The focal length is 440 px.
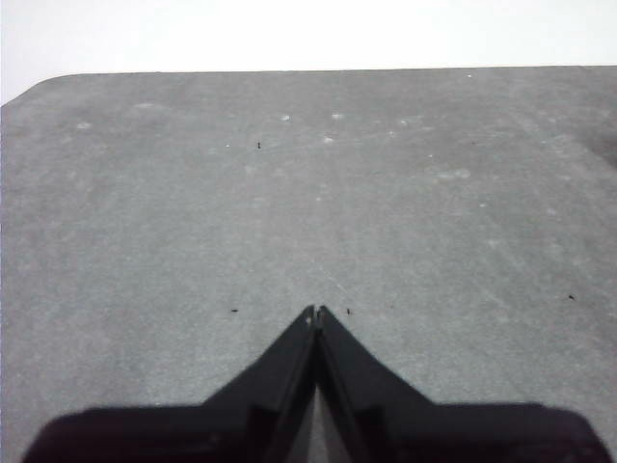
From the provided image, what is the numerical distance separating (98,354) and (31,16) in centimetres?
62.0

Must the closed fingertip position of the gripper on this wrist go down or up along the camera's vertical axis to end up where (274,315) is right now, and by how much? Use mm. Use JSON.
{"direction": "down", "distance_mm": 25}

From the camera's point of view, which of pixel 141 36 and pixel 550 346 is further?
pixel 141 36

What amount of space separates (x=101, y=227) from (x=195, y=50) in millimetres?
429

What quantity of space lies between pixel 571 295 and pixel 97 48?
0.703 metres

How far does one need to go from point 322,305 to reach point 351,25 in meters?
0.536

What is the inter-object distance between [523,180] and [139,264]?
343 mm

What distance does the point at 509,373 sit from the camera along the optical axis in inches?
9.31

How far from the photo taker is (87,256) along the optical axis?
1.040ft

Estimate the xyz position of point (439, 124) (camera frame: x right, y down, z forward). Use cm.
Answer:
(14.7, -12.8, 52.2)

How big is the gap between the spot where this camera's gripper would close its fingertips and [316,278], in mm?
166

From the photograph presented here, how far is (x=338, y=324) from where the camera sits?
117mm

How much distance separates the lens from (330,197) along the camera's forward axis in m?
0.387

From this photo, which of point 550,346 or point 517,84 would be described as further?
point 517,84

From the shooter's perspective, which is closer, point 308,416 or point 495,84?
point 308,416

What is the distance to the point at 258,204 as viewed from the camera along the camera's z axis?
1.234 ft

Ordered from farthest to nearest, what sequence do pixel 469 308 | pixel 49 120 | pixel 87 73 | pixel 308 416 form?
pixel 87 73, pixel 49 120, pixel 469 308, pixel 308 416

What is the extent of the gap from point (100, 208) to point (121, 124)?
192mm

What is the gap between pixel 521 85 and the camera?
2.105 feet

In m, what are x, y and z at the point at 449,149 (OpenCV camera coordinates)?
(0.143, -0.089, 0.468)

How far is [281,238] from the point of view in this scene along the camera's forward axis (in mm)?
336

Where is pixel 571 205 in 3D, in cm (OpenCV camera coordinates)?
(21.8, -2.2, 37.6)

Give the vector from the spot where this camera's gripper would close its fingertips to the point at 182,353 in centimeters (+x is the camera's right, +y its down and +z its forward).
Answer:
(-7.5, 4.1, 11.4)

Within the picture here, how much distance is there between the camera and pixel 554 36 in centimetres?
70.1

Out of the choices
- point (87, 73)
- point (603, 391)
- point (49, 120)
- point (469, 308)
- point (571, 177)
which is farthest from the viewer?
point (87, 73)

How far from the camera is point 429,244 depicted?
33.0 centimetres

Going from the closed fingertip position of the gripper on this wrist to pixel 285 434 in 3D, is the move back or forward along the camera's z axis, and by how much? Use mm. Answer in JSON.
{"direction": "back", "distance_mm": 50}
